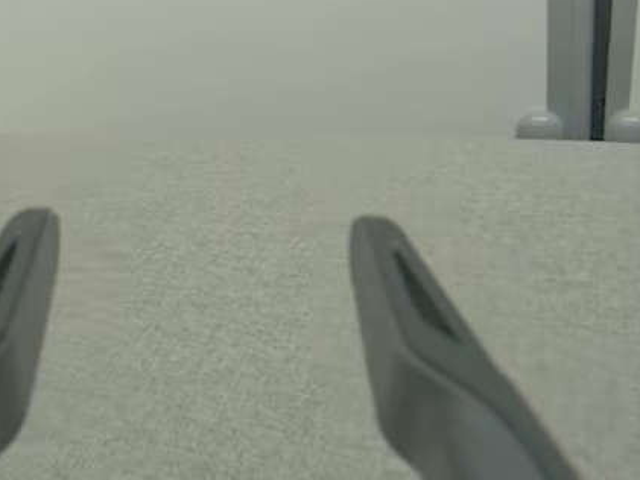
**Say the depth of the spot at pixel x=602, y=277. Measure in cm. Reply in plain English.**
The distance between the lens and the spot at pixel x=602, y=277 is 28.2 centimeters.

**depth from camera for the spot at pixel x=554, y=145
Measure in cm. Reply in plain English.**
Looking through the camera, the spot at pixel x=554, y=145 is about 38.7 centimeters away.

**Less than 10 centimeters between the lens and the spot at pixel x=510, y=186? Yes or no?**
no

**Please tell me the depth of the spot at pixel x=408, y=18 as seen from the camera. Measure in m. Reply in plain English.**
The spot at pixel x=408, y=18 lies at roughly 0.650 meters from the camera.

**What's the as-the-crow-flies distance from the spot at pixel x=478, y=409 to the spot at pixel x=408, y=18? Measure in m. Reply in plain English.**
The direct distance between the spot at pixel x=478, y=409 and the spot at pixel x=408, y=18 works out to 0.612 meters.

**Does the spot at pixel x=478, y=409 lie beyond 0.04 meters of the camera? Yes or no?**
yes

